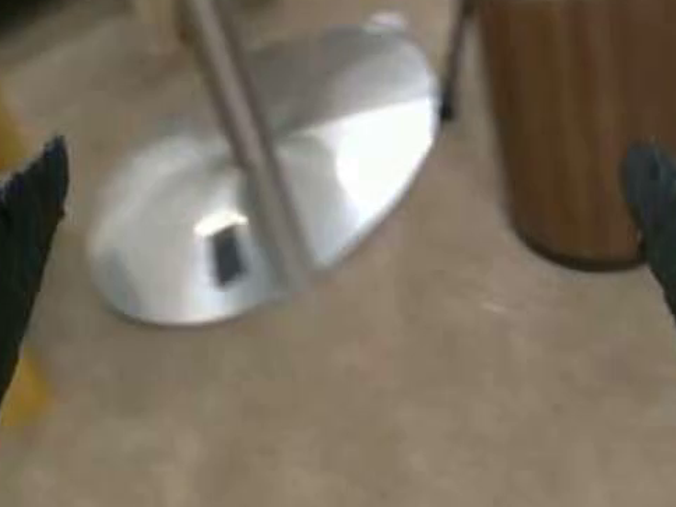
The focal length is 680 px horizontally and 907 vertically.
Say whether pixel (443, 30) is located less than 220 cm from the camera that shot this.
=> yes
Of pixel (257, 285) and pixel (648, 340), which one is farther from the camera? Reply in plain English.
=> Of pixel (648, 340) and pixel (257, 285), the one farther from the camera is pixel (257, 285).
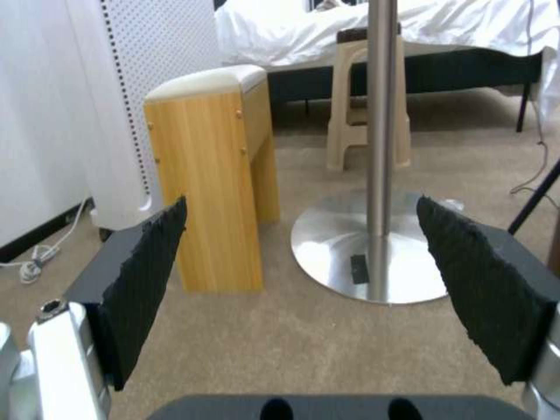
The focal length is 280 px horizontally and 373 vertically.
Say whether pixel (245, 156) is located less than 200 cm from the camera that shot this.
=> yes
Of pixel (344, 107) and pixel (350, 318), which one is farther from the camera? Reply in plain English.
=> Of pixel (350, 318) and pixel (344, 107), the one farther from the camera is pixel (344, 107).
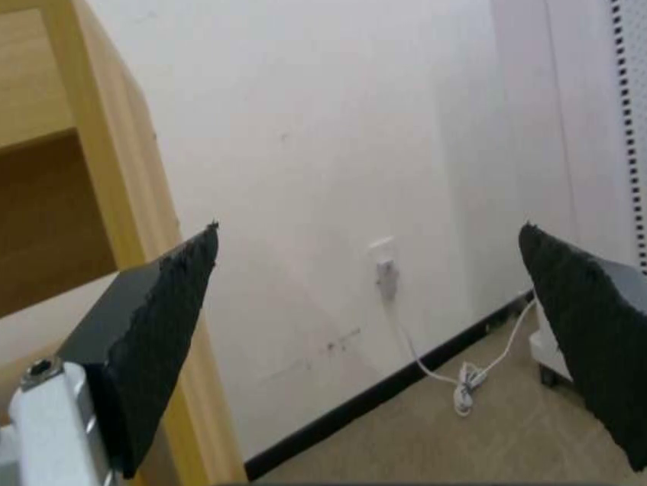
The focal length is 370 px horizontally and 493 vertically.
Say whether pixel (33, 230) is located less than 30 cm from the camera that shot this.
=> no
